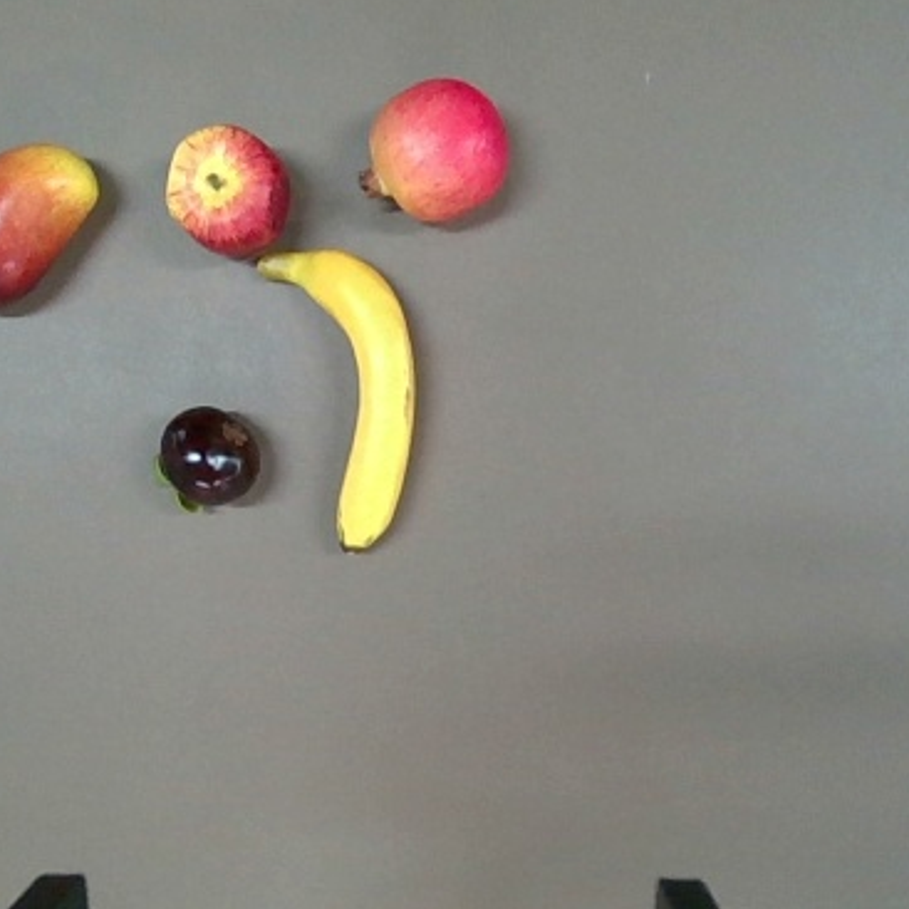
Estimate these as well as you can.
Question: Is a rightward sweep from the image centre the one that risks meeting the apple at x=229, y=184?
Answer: No

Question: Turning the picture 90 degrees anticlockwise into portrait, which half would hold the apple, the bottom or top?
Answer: Bottom

